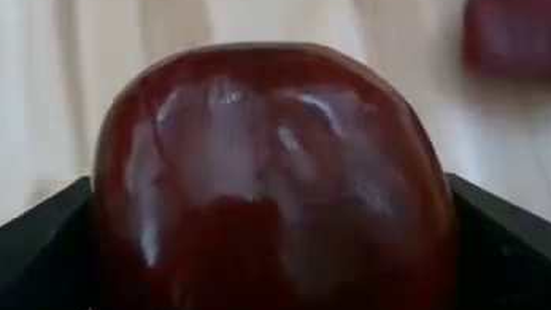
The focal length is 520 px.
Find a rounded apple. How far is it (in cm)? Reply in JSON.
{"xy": [269, 220], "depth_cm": 7.5}
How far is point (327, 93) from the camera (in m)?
0.08
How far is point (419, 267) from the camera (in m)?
0.07
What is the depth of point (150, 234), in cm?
7.7
